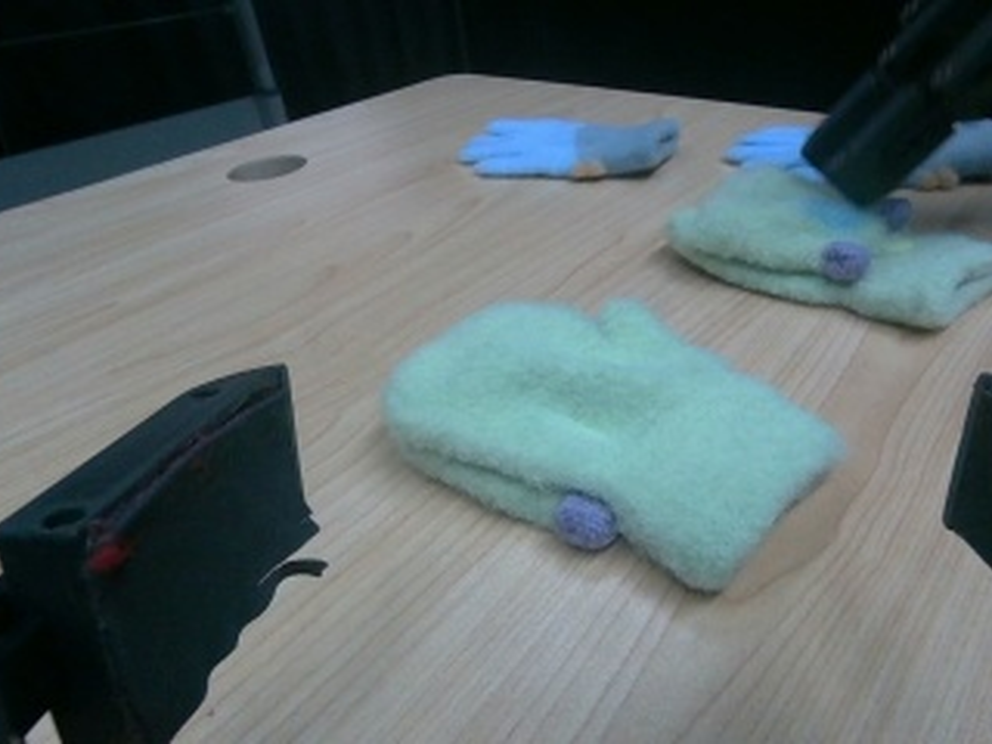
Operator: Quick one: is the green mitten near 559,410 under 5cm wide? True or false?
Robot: false
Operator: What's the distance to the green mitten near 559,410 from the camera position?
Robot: roughly 18.0cm
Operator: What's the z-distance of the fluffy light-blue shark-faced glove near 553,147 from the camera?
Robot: roughly 39.3cm
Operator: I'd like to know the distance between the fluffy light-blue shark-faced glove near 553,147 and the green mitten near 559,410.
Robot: roughly 25.6cm
